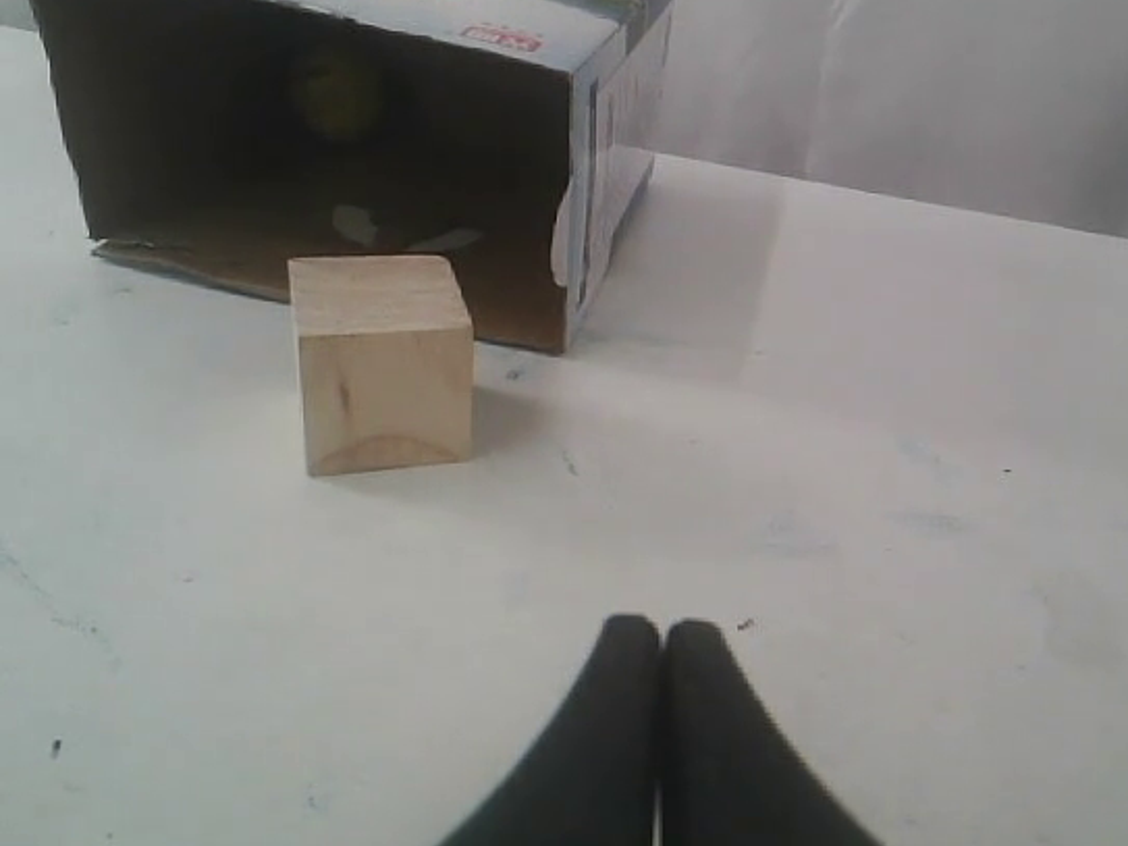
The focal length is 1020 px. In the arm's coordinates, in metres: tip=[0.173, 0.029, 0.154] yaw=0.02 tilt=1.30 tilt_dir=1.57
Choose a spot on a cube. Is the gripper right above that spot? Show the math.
Cube: pixel (379, 362)
Spot straight below the gripper: below the image
Gap right in the image ≈ -0.089 m
Gap up in the image ≈ 0.231 m
Image right, in the arm's axes = (cos(yaw), sin(yaw)) = (cos(0.02), sin(0.02)) = (1.000, 0.020)
Image up, in the arm's axes = (-sin(yaw), cos(yaw)) = (-0.020, 1.000)
Move = gap right × image right + gap up × image up = -0.089 × (1.000, 0.020) + 0.231 × (-0.020, 1.000) = (-0.094, 0.229) m
Goal = tip + move = (0.173, 0.029) + (-0.094, 0.229) = (0.079, 0.258) m
Length of the move = √((-0.094)² + 0.229²) = 0.248 m
Lined up (within 0.02 m)? 0.248 ≥ 0.02, so no
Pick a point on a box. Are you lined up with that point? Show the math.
Box: pixel (613, 138)
Spot straight below the gripper: below the image
Gap right in the image ≈ -0.012 m
Gap up in the image ≈ 0.405 m
Image right, in the arm's axes = (cos(yaw), sin(yaw)) = (cos(0.02), sin(0.02)) = (1.000, 0.020)
Image up, in the arm's axes = (-sin(yaw), cos(yaw)) = (-0.020, 1.000)
Move = gap right × image right + gap up × image up = -0.012 × (1.000, 0.020) + 0.405 × (-0.020, 1.000) = (-0.020, 0.405) m
Goal = tip + move = (0.173, 0.029) + (-0.020, 0.405) = (0.153, 0.434) m
Length of the move = √((-0.020)² + 0.405²) = 0.405 m
Lined up (within 0.02 m)? 0.405 ≥ 0.02, so no
